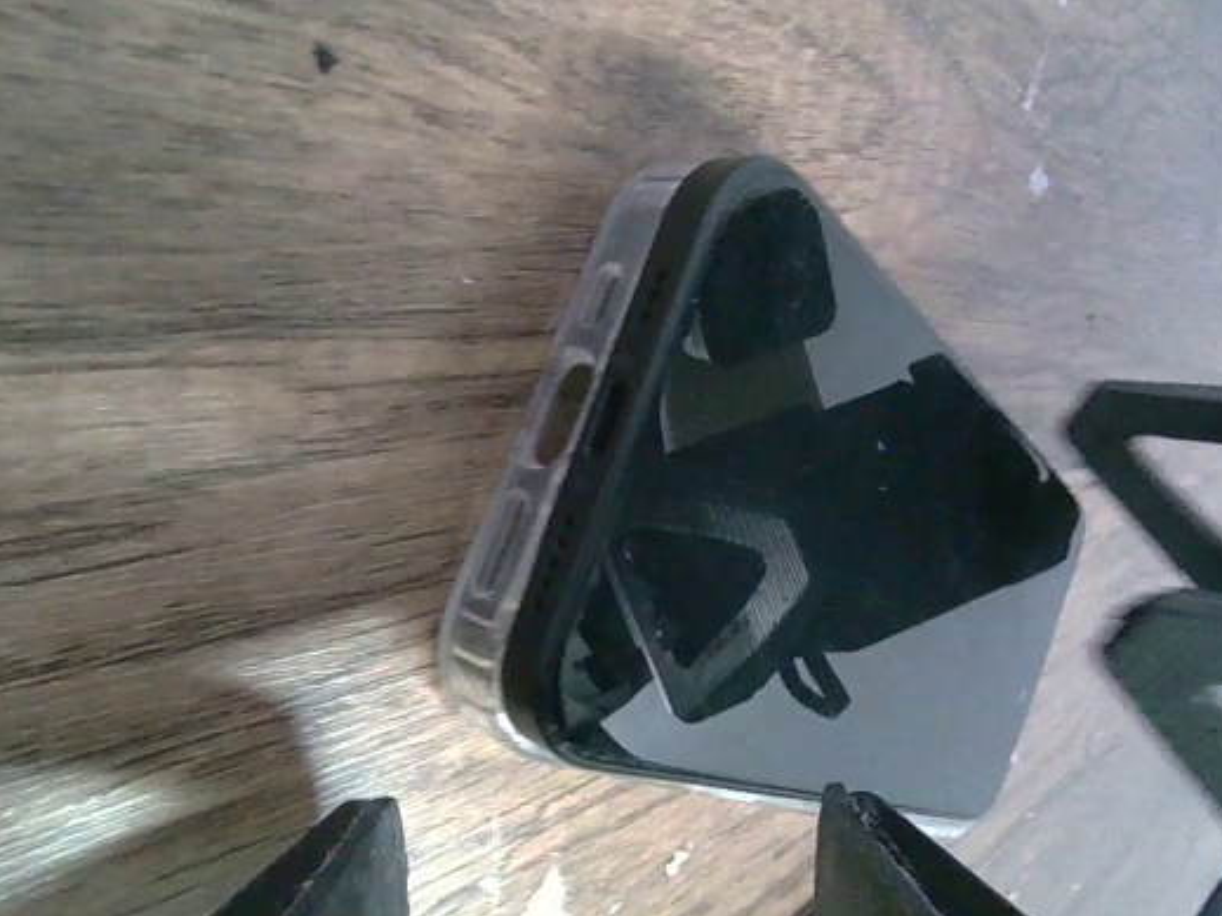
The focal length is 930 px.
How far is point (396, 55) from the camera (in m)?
0.09
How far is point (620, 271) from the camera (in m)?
0.10
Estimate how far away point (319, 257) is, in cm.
8.6
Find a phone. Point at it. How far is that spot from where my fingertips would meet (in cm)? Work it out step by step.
Where the fingertips would meet: pixel (611, 850), depth ≈ 9.5 cm
Phone: pixel (771, 563), depth ≈ 11.7 cm
Ahead = object depth - fingertip depth = 11.7 - 9.5 = 2.2 cm
Right of the fingertips ≈ 2.0 cm
Down from the fingertips ≈ -2.8 cm
Straight-line distance = sqrt(ahead^2 + right^2 + down^2) = sqrt(2.2^2 + 2.0^2 + (-2.8)^2) = 4.1 cm
